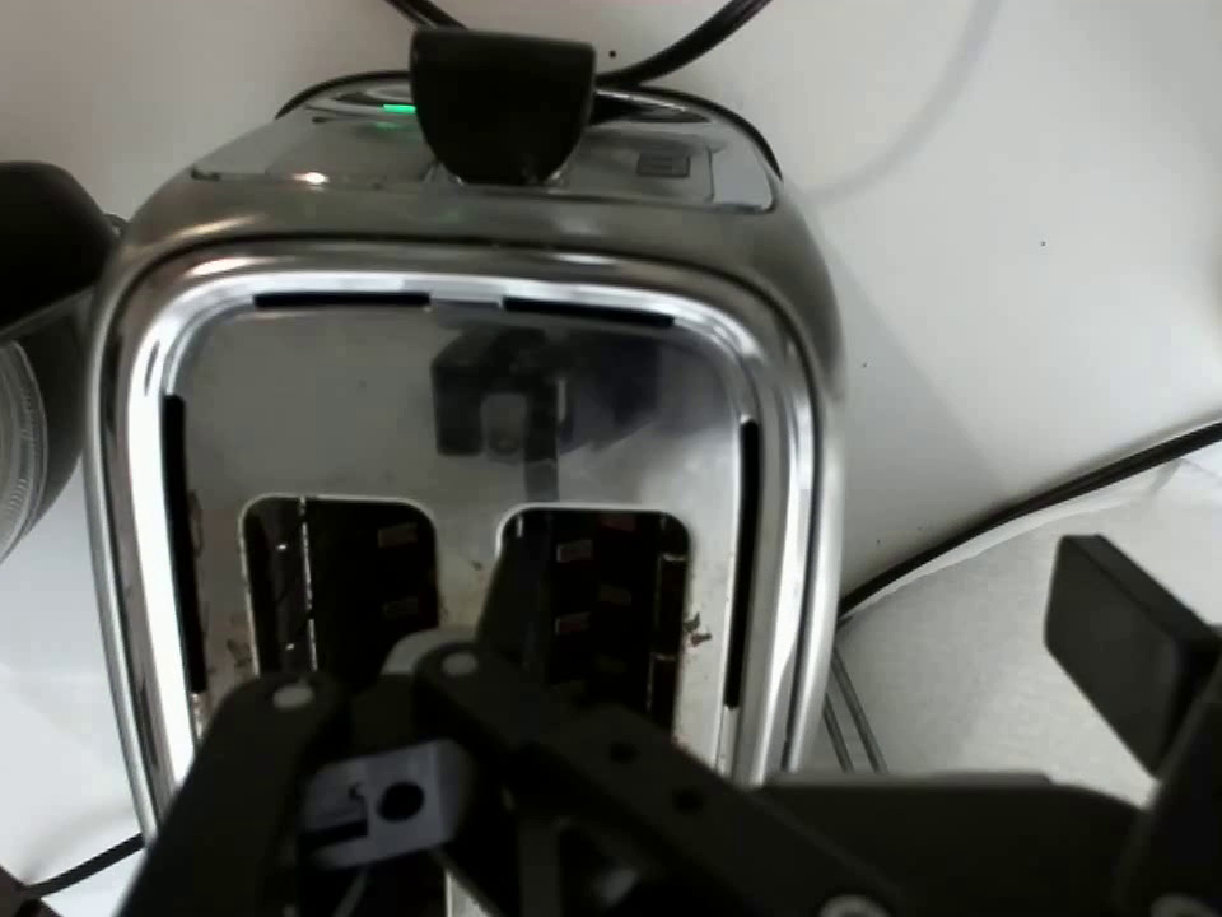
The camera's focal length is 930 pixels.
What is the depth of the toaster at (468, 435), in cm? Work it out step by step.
Actual size: about 13.5 cm
Endpoints: (87, 467), (840, 404)
Apparent size = sqrt((840 - 87)^2 + (467 - 404)^2) = 756 px
Depth = focal length * actual size / apparent size = 930 * 13.5 / 756 = 16.6 cm
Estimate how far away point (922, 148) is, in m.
0.34
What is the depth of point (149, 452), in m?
0.16
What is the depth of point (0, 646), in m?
0.41
